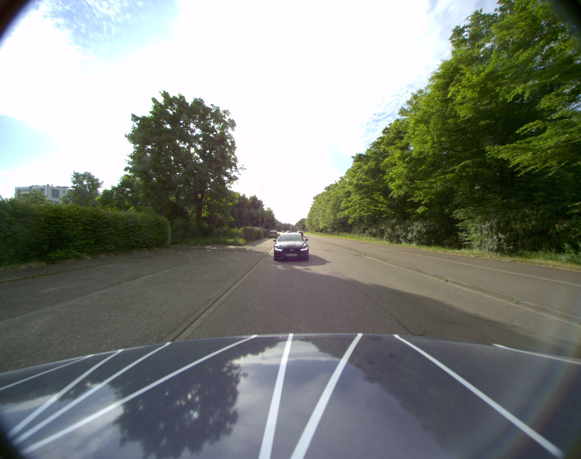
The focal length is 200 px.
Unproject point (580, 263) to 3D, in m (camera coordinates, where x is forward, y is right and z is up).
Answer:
(7.23, 10.23, -1.12)

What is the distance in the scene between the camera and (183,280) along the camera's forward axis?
22.1 feet

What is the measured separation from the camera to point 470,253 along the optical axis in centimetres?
1405

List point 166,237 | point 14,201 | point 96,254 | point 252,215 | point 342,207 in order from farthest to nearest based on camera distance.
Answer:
point 252,215 → point 342,207 → point 166,237 → point 96,254 → point 14,201

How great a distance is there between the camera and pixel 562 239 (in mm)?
7857

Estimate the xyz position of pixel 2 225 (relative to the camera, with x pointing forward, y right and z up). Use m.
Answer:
(6.14, -8.70, 0.20)

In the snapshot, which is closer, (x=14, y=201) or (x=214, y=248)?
(x=14, y=201)

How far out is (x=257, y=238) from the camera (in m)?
31.2

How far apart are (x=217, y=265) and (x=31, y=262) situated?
615 cm

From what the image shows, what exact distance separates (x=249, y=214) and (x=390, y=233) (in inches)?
1927

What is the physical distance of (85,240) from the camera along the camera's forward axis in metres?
8.80

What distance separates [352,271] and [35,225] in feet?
39.7

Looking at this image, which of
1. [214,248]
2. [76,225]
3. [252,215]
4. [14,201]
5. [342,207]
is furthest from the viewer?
[252,215]

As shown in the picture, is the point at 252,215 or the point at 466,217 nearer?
the point at 466,217

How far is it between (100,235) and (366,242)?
25.9m

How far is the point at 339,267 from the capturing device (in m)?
10.4

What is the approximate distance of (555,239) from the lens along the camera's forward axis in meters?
8.11

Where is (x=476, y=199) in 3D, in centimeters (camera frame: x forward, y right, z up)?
(1232, 1116, 195)

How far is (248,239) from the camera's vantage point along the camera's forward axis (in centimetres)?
2407

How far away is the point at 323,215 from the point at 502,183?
4752cm

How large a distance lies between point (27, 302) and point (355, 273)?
981 cm

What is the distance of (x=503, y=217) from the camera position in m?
10.0

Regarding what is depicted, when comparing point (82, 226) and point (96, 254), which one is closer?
point (82, 226)
